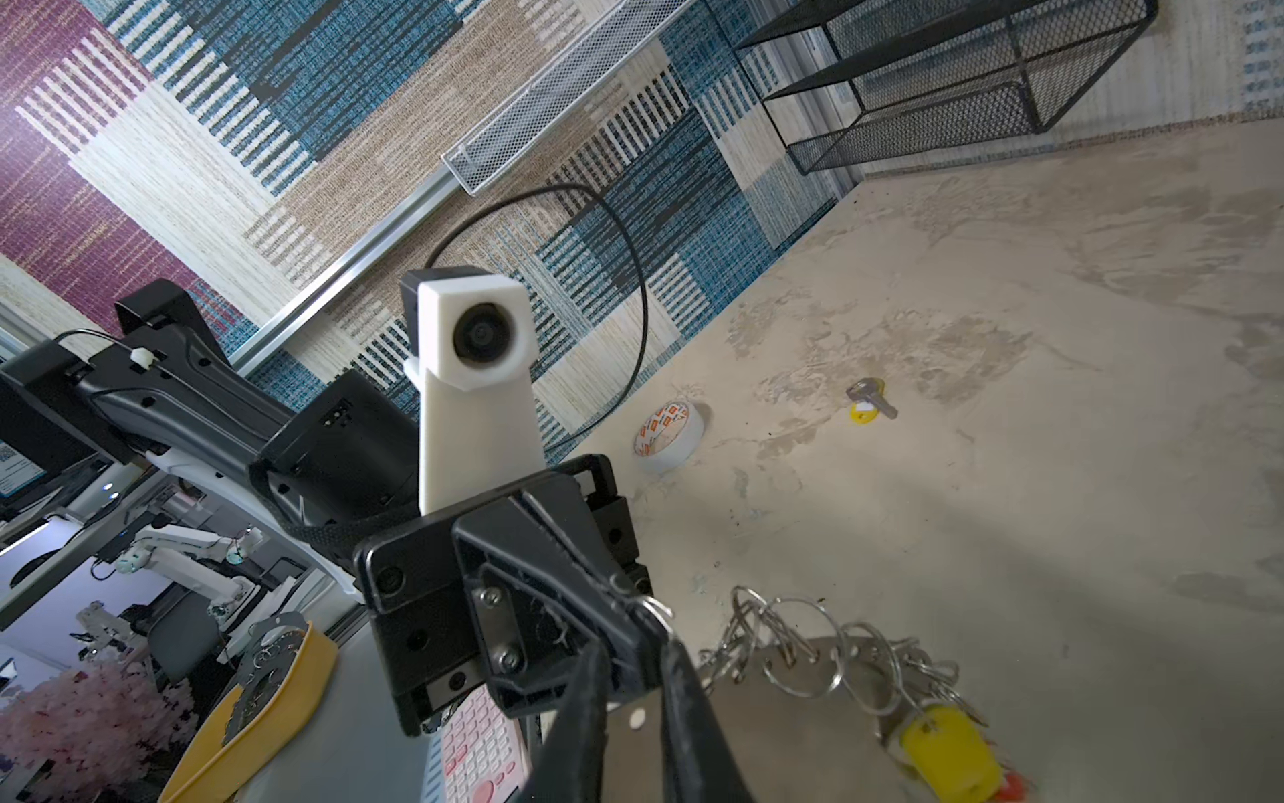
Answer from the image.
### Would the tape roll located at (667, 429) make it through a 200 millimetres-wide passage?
yes

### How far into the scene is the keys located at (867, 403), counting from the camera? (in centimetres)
The depth is 38.7 centimetres.

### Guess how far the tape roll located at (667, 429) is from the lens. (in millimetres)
The camera is 528 millimetres from the tape roll located at (667, 429).

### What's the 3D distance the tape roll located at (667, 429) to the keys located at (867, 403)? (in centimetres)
21.7 centimetres or so.

